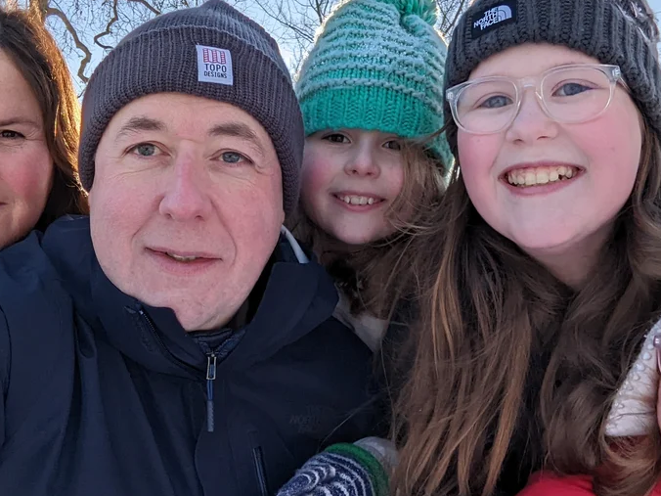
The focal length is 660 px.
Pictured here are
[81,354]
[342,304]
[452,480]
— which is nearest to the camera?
[81,354]

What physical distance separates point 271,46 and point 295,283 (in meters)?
0.70

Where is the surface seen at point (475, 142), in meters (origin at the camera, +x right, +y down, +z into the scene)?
(0.37, -0.27, 1.67)

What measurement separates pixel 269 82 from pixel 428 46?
3.00ft

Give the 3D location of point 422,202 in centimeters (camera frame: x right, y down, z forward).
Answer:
(31, -15, 223)

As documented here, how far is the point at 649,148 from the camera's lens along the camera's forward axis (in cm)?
172

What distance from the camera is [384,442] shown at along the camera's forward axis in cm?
185

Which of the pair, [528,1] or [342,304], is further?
[342,304]

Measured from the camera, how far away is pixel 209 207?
59.9 inches

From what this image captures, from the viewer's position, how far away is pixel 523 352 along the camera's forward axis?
1768 mm

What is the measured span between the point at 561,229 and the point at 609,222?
9.7 inches

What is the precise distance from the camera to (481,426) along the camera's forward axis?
5.69 ft

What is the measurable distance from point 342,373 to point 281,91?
790mm

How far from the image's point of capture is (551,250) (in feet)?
5.89

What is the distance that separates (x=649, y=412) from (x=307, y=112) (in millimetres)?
1463

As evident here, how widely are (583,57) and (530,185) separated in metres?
0.34

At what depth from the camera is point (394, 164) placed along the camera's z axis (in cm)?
227

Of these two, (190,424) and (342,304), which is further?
(342,304)

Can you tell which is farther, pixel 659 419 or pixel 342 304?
pixel 342 304

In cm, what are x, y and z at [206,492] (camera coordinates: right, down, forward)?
(-27, 52, 144)

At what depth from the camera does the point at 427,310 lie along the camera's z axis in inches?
74.9

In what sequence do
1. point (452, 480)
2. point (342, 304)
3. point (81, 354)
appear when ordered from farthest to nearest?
point (342, 304), point (452, 480), point (81, 354)

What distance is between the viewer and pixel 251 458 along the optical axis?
153cm
